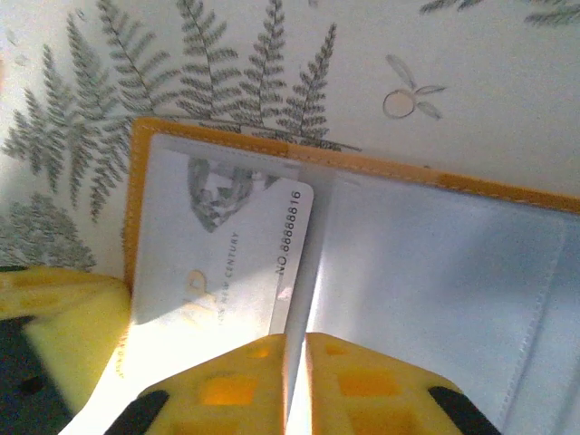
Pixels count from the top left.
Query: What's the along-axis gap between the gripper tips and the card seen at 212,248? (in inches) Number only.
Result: 1.1
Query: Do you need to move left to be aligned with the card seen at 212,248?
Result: yes
